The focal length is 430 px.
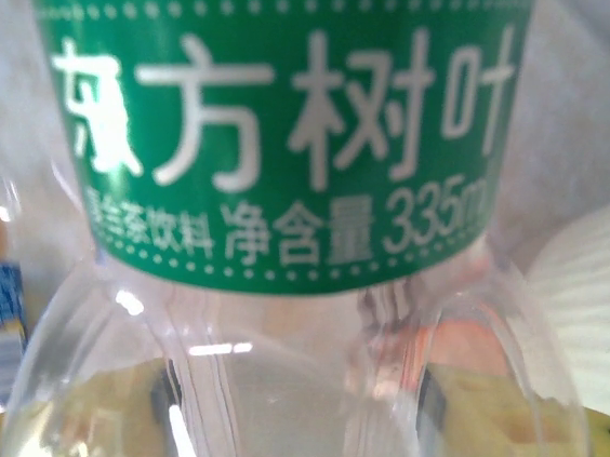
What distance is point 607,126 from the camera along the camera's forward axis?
1.278 feet

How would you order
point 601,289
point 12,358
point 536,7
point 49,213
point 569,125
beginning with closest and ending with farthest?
point 601,289 < point 12,358 < point 49,213 < point 569,125 < point 536,7

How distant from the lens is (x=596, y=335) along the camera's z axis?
0.19 m

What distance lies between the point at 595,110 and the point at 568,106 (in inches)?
1.09

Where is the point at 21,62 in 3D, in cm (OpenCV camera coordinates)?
(-21.5, -12.6, 31.5)

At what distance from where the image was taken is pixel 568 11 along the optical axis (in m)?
0.42

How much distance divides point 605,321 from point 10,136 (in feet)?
1.24

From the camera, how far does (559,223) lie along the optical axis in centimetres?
35.6

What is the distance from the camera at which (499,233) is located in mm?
344

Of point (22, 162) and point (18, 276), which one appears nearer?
point (18, 276)

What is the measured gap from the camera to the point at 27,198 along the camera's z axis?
29.1 centimetres

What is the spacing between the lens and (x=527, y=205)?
0.35 metres

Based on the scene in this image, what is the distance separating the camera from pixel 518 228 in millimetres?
349

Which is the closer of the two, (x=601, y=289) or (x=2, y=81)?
(x=601, y=289)

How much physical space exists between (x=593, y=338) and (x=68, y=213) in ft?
1.05

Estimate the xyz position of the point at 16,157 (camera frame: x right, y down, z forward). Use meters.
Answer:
(-0.205, -0.051, 0.297)

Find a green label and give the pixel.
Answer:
(289,122)
